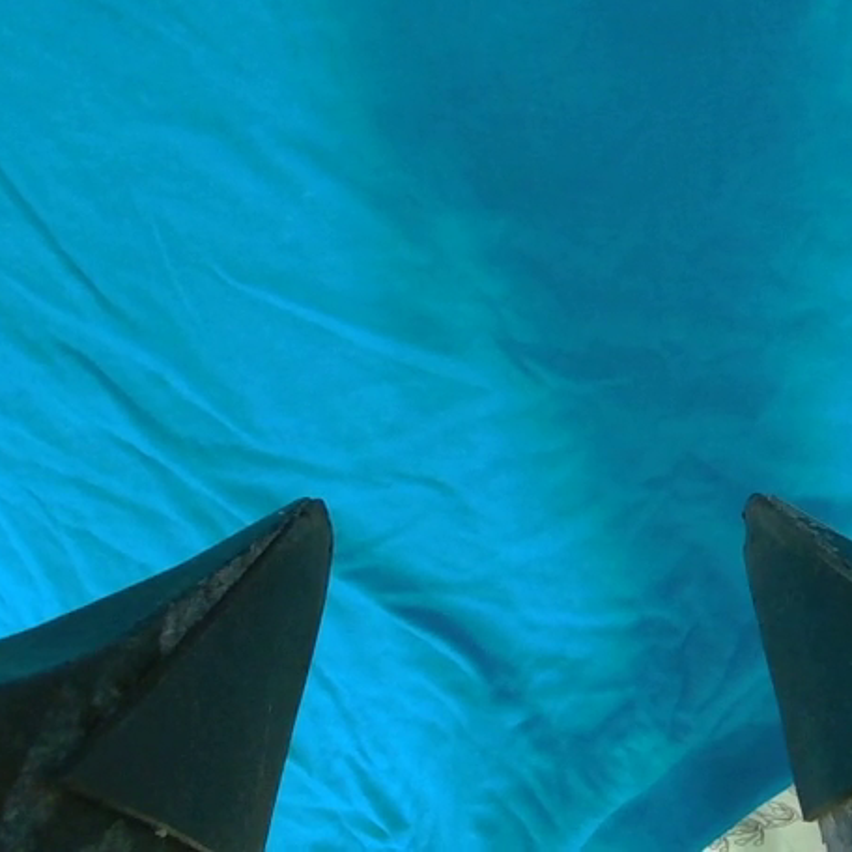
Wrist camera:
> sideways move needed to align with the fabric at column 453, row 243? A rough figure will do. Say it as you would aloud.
Left twenty-six millimetres
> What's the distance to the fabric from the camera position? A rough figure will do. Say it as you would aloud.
Two hundred forty-eight millimetres
